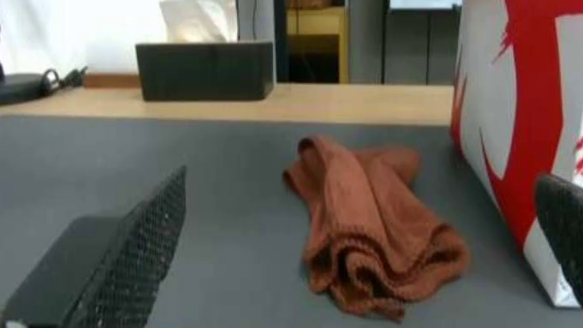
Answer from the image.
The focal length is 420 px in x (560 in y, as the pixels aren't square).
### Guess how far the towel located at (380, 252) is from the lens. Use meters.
Approximately 0.270m.

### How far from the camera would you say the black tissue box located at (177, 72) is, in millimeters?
The black tissue box located at (177, 72) sits about 755mm away.

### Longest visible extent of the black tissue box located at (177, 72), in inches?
It's about 9.6in long.

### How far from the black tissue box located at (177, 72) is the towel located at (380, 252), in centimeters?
Around 59.4cm.

